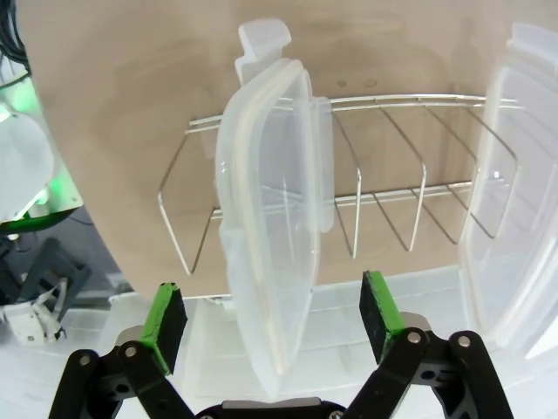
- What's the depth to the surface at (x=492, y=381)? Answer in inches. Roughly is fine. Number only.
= 3
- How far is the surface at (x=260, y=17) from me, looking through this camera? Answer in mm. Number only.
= 198
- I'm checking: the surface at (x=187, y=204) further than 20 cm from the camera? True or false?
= True
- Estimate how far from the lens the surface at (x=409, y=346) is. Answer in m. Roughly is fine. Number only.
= 0.09
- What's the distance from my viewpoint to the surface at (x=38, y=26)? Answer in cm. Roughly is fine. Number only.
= 18
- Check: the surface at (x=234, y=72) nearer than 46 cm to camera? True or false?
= True
